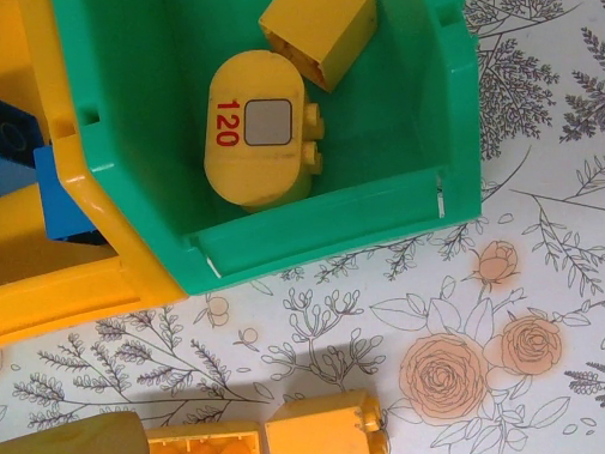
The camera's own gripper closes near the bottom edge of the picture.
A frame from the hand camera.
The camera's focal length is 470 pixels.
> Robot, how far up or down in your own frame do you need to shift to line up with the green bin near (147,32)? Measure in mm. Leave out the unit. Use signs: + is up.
74
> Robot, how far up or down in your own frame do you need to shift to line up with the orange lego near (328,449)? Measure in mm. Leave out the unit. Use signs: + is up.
-71
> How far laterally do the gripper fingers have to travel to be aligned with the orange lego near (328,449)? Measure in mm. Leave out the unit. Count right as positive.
-18
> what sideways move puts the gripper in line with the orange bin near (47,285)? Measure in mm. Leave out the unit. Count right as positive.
-124
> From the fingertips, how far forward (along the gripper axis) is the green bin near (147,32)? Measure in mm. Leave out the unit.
141
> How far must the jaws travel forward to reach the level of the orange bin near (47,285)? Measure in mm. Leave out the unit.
85
